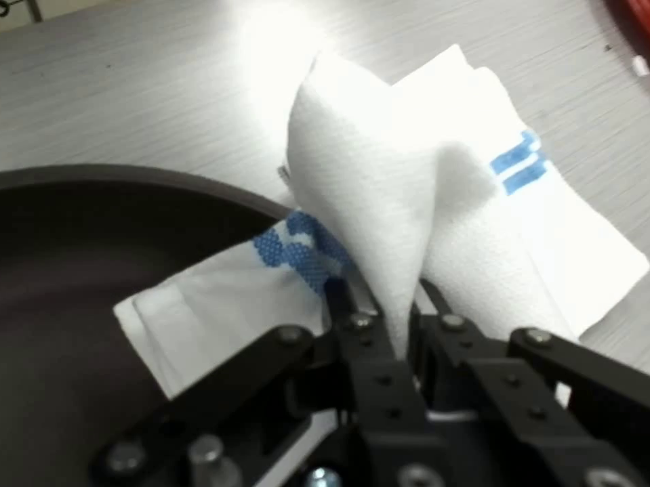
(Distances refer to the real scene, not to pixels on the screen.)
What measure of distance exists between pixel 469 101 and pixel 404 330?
0.699ft

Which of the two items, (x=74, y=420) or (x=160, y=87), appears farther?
(x=160, y=87)

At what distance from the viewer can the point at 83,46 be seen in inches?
10.01

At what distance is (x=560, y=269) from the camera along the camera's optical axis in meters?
0.29

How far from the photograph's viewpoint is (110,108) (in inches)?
9.79

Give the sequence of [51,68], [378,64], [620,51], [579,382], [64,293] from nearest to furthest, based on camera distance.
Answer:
[579,382] < [64,293] < [51,68] < [378,64] < [620,51]

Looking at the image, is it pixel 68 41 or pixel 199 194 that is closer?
pixel 199 194

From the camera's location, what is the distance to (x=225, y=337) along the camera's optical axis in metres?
0.19

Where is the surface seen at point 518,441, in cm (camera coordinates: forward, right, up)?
(8.8, 3.3, -3.4)

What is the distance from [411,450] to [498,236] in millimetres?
106

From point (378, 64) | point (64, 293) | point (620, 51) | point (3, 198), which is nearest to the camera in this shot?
point (3, 198)

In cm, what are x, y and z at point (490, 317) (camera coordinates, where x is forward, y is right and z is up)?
(17.0, 5.5, -2.5)

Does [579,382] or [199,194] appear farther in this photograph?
[199,194]

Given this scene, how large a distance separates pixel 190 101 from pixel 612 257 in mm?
255

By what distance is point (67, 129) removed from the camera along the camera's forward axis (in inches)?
9.37

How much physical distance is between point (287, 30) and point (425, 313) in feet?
0.72

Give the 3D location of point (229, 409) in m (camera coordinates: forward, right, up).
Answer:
(0.093, -0.018, -0.031)

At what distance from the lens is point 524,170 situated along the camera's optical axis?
0.30 m

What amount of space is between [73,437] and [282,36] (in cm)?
24.0

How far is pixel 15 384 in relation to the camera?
0.640 feet

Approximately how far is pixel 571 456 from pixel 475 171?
3.94 inches

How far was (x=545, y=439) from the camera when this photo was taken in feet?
0.28

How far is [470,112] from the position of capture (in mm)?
312
